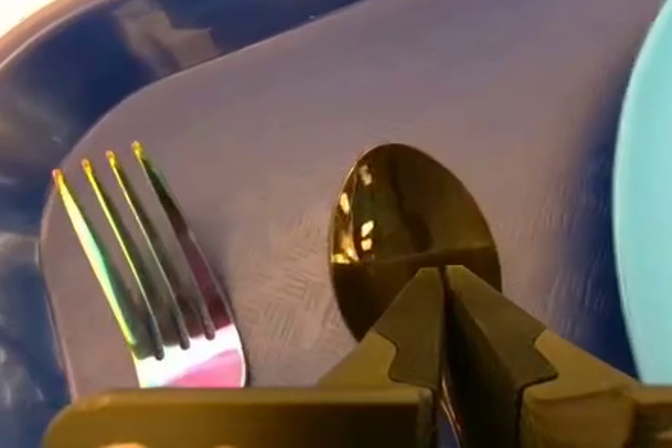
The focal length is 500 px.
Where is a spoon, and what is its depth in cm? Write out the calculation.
Position in the image: (409, 220)
Endpoints: (330, 256), (475, 204)
Apparent size = sqrt((475 - 330)**2 + (256 - 204)**2) = 154 px
Physical size ~ 3.8 cm
Depth = focal length * physical size / apparent size = 500 * 3.8 / 154 = 12.3 cm
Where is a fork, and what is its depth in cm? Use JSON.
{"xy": [171, 307], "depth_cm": 12.1}
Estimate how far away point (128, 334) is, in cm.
11.8
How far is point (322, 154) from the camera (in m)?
0.14
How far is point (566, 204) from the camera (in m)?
0.14
